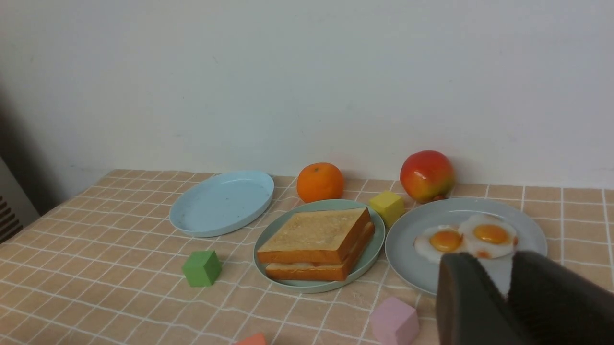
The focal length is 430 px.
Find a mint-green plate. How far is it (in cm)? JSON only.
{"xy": [308, 286], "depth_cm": 53.4}
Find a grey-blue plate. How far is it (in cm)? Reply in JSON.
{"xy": [448, 211], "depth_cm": 61.1}
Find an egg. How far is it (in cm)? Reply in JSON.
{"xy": [489, 235], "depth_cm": 54.5}
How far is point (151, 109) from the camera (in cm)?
86.5
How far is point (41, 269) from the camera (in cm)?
73.1
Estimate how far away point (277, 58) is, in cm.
68.9
